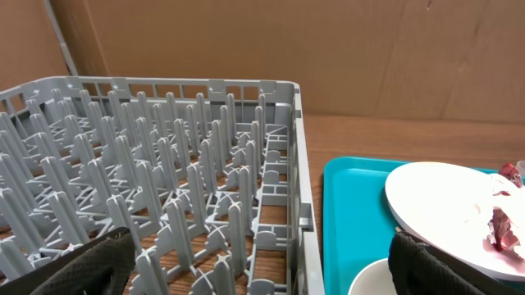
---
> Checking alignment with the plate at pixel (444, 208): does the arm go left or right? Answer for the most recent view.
Right
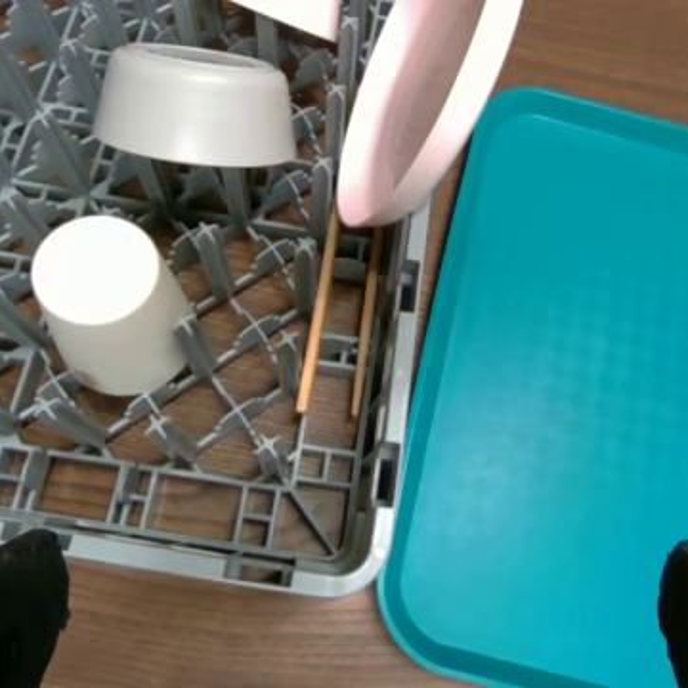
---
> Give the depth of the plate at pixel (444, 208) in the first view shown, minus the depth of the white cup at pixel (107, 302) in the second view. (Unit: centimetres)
5.8 cm
